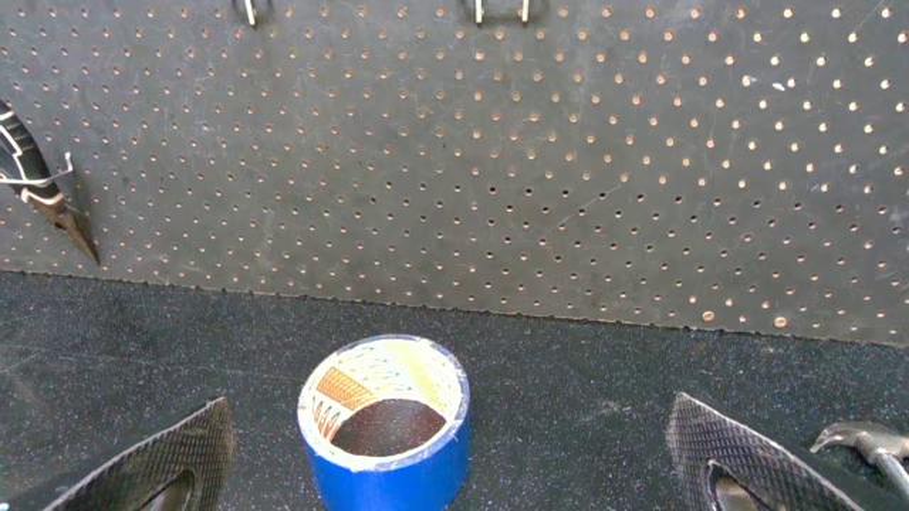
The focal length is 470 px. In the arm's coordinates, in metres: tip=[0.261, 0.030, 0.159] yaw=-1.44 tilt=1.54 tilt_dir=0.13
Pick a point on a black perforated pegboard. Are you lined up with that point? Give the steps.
Black perforated pegboard: pixel (622, 162)
Going straight down, the gripper lands: below the image
Gap right in the image ≈ 0.109 m
Gap up in the image ≈ 0.234 m
Image right, in the arm's axes = (cos(yaw), sin(yaw)) = (cos(-1.44), sin(-1.44)) = (0.130, -0.991)
Image up, in the arm's axes = (-sin(yaw), cos(yaw)) = (0.991, 0.130)
Move = gap right × image right + gap up × image up = 0.109 × (0.130, -0.991) + 0.234 × (0.991, 0.130) = (0.246, -0.078) m
New position = tip + move = (0.261, 0.030) + (0.246, -0.078) = (0.507, -0.048) m
Length of the move = √(0.246² + (-0.078)²) = 0.258 m
Lined up (within 0.02 m)? 0.258 ≥ 0.02, so no
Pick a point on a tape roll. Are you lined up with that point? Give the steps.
Tape roll: pixel (384, 406)
Going straight down, the gripper lands: below the image
Gap right in the image ≈ -0.046 m
Gap up in the image ≈ 0.138 m
Image right, in the arm's axes = (cos(yaw), sin(yaw)) = (cos(-1.44), sin(-1.44)) = (0.130, -0.991)
Image up, in the arm's axes = (-sin(yaw), cos(yaw)) = (0.991, 0.130)
Move = gap right × image right + gap up × image up = -0.046 × (0.130, -0.991) + 0.138 × (0.991, 0.130) = (0.131, 0.064) m
New position = tip + move = (0.261, 0.030) + (0.131, 0.064) = (0.392, 0.094) m
Length of the move = √(0.131² + 0.064²) = 0.146 m
Lined up (within 0.02 m)? 0.146 ≥ 0.02, so no
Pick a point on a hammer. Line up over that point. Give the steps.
Hammer: pixel (878, 442)
Going straight down, the gripper lands: below the image
Gap right in the image ≈ 0.236 m
Gap up in the image ≈ 0.107 m
Image right, in the arm's axes = (cos(yaw), sin(yaw)) = (cos(-1.44), sin(-1.44)) = (0.130, -0.991)
Image up, in the arm's axes = (-sin(yaw), cos(yaw)) = (0.991, 0.130)
Move = gap right × image right + gap up × image up = 0.236 × (0.130, -0.991) + 0.107 × (0.991, 0.130) = (0.137, -0.220) m
New position = tip + move = (0.261, 0.030) + (0.137, -0.220) = (0.398, -0.190) m
Length of the move = √(0.137² + (-0.220)²) = 0.259 m
Lined up already (within 0.02 m)? 0.259 ≥ 0.02, so no
